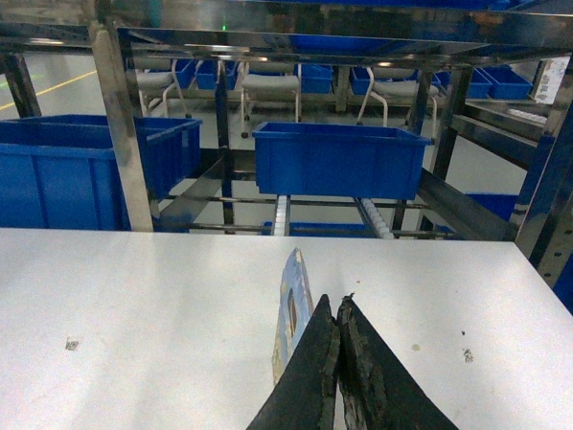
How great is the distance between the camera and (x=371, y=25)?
473 mm

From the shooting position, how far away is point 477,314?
1.631ft

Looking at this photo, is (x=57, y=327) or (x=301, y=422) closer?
(x=301, y=422)

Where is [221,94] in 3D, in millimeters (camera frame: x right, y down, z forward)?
(-205, -386, 1239)

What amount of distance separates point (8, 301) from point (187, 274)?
225 mm

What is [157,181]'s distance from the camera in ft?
3.06

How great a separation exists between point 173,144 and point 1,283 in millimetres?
587

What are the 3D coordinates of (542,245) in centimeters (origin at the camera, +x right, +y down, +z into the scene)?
(47.2, 5.6, 68.8)

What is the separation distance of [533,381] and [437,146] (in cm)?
94.8

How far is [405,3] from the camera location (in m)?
0.50

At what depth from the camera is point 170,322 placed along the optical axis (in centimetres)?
47.9

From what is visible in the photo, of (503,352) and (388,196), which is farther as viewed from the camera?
(388,196)

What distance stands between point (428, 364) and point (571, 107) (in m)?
0.41

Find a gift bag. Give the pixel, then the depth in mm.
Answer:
(291, 310), 322 mm

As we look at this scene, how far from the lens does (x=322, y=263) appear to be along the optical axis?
581 mm

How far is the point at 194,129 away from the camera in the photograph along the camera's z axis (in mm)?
1254

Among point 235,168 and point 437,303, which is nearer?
point 437,303

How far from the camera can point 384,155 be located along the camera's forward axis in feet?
3.34
